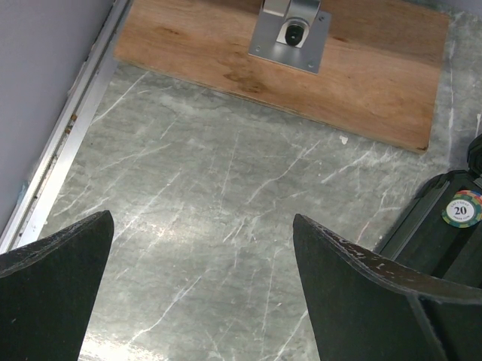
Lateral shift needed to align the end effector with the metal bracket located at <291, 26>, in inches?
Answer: The TCP must translate sideways to align with the metal bracket located at <291, 26>, by 3.9 inches right.
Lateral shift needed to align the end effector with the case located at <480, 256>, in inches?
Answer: The TCP must translate sideways to align with the case located at <480, 256>, by 12.4 inches right.
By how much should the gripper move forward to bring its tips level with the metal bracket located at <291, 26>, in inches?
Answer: Projected onto the approach axis, the distance from the fingertips to the metal bracket located at <291, 26> comes to 12.8 inches.
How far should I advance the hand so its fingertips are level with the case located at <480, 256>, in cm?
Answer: The forward offset of the case located at <480, 256> from the gripper's fingertips along the tool axis is 9.2 centimeters.
